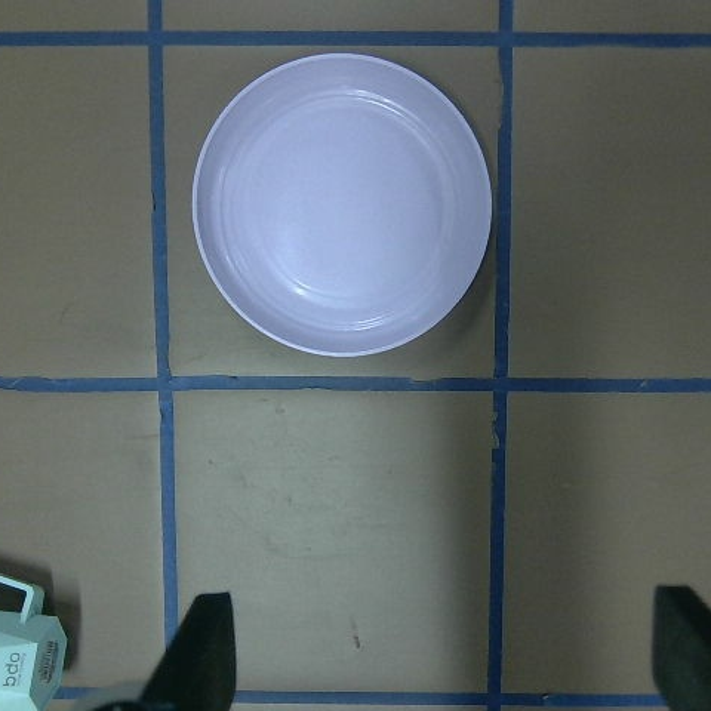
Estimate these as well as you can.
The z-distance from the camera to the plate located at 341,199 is 0.481 m.
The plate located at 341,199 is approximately 0.201 m in width.
